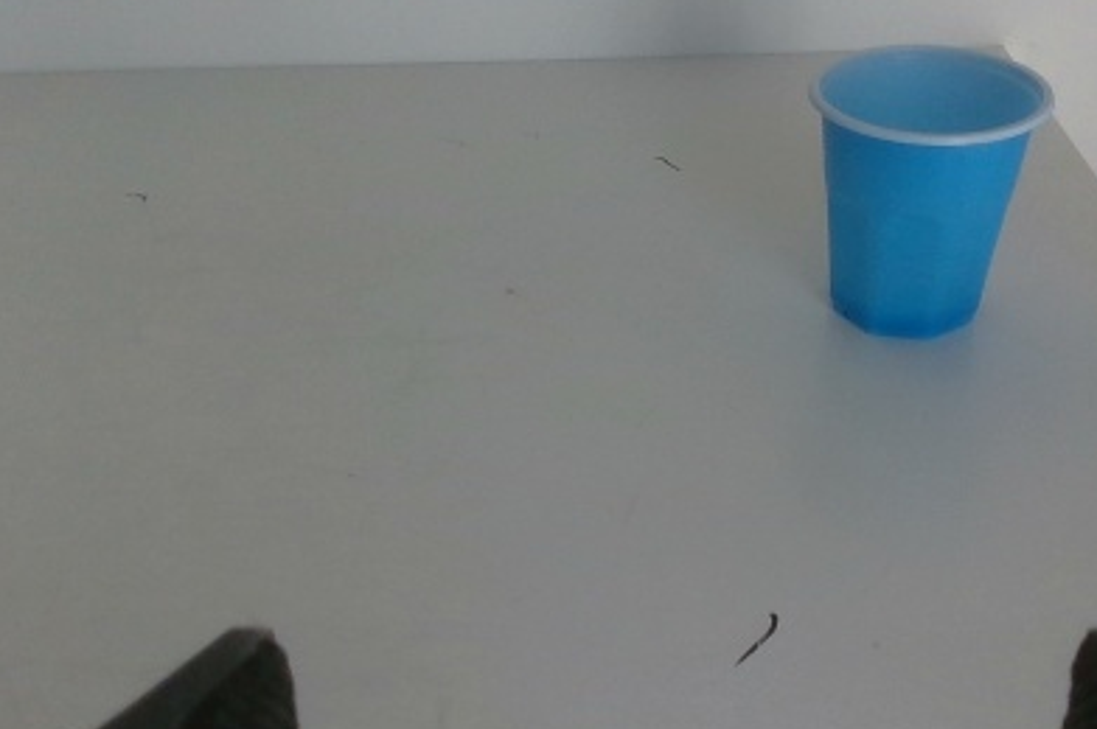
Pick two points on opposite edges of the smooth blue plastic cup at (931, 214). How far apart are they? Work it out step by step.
Real size ≈ 9.6 cm
Opposite edges: (931, 46), (931, 337)
Size in the image = 337 − 46 = 291 px
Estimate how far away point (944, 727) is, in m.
0.29
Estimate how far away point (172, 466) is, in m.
0.38
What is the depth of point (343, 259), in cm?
47.6
